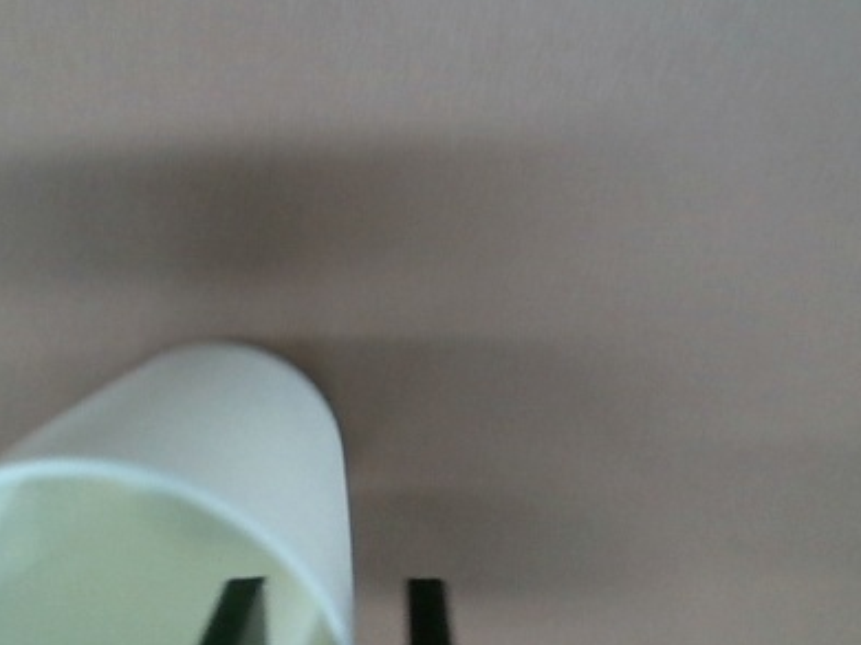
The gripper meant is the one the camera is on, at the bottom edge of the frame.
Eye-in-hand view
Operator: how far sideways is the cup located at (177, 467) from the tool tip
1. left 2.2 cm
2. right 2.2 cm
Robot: 1. left 2.2 cm
